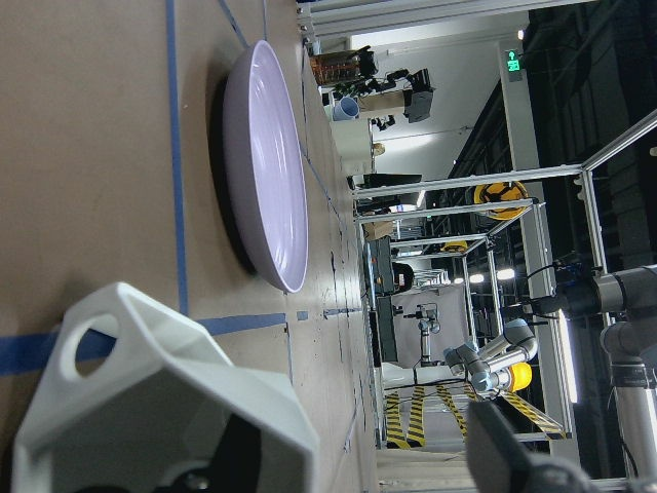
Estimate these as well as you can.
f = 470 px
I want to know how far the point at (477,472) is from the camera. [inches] 5.8 inches
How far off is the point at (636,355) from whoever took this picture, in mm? 977 millimetres
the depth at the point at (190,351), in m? 0.194 metres
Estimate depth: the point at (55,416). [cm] 12.2 centimetres
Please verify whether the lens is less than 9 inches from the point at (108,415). Yes
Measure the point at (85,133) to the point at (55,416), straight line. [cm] 9.7 centimetres
